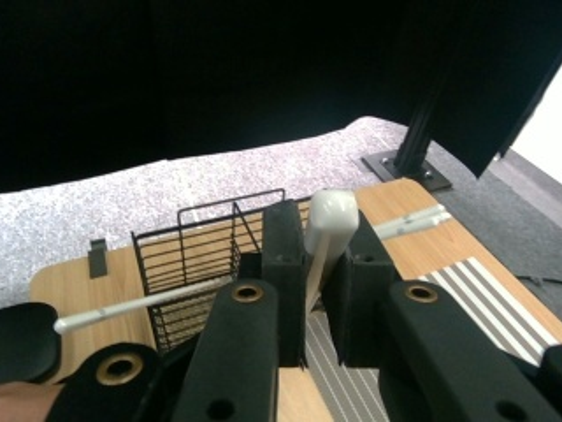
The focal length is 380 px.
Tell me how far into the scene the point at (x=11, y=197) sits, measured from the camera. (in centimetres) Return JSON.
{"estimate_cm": 142}
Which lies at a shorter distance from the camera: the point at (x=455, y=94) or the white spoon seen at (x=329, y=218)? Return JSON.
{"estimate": "white spoon seen at (x=329, y=218)"}
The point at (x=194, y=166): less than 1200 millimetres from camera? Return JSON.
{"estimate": false}
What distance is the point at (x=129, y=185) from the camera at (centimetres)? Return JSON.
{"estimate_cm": 153}
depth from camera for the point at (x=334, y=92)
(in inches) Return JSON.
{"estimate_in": 56}
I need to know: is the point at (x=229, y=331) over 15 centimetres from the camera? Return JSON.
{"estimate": false}
